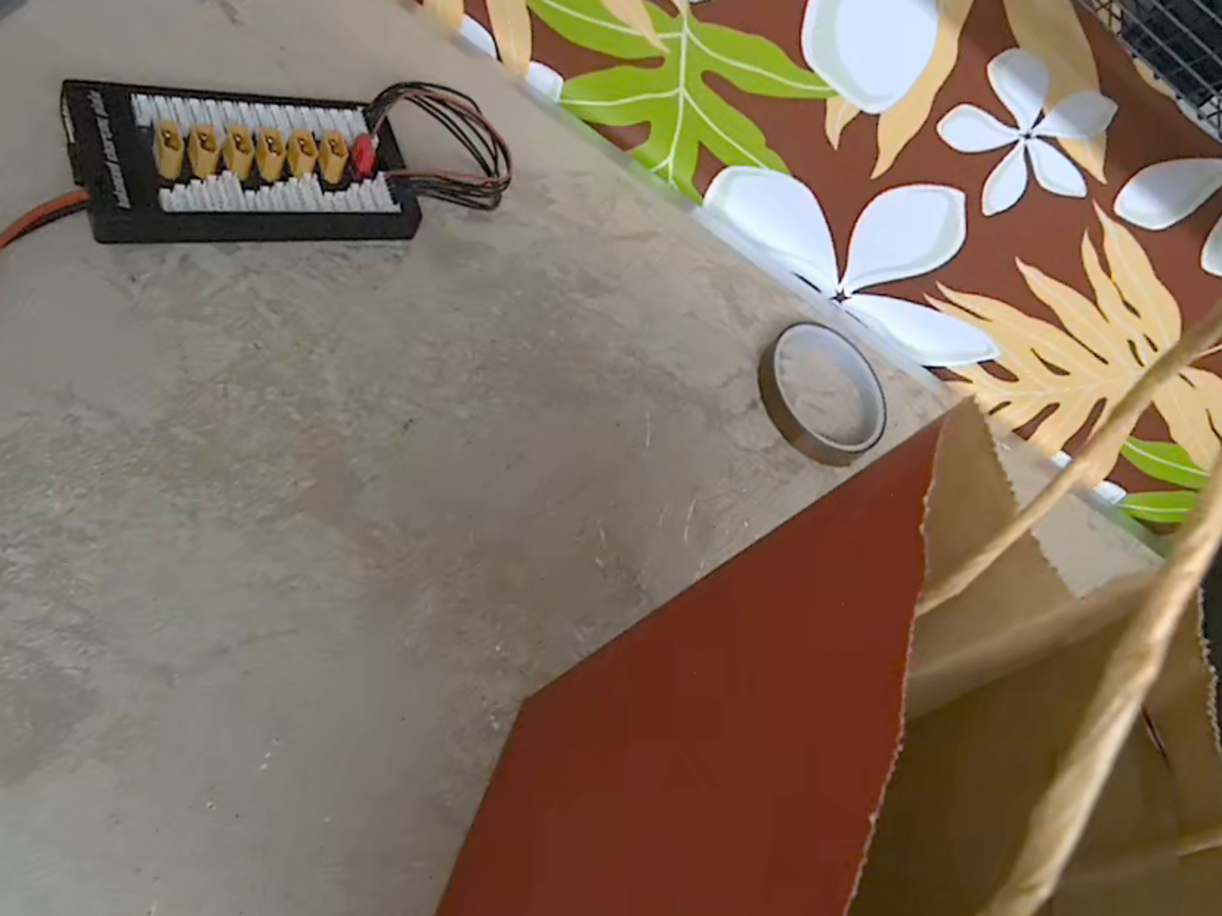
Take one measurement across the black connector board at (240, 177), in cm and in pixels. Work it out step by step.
Actual size: about 7.0 cm
Edges: (240, 93), (240, 241)
Size in the image = 241 - 93 = 148 px
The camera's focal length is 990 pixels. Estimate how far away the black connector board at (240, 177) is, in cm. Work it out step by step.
Distance = focal length * actual size / size in the image = 990 * 7.0 / 148 = 46.8 cm
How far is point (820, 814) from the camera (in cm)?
19.9
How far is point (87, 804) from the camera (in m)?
0.335
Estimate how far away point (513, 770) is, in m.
0.392
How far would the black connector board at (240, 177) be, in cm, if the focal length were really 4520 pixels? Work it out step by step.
Distance = focal length * actual size / size in the image = 4520 * 7.0 / 148 = 213.8 cm
